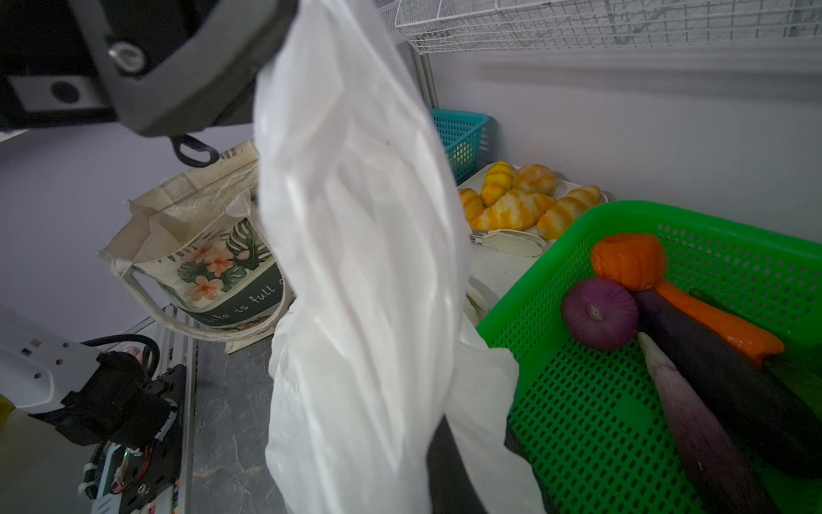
Looking down the gripper's axis, the fingertips are behind the cream canvas tote seen at (209, 262) by 10 inches.
The forward offset of the purple onion seen at (598, 313) from the gripper's fingertips along the gripper's axis is 7 inches.
Measured at the fingertips, my distance to the orange pumpkin seen at (629, 260) is 13 inches.
In this image, the purple onion seen at (598, 313) sits on the gripper's right.
Along the gripper's pointing direction, the orange carrot seen at (721, 327) lies ahead of the fingertips by 6 inches.
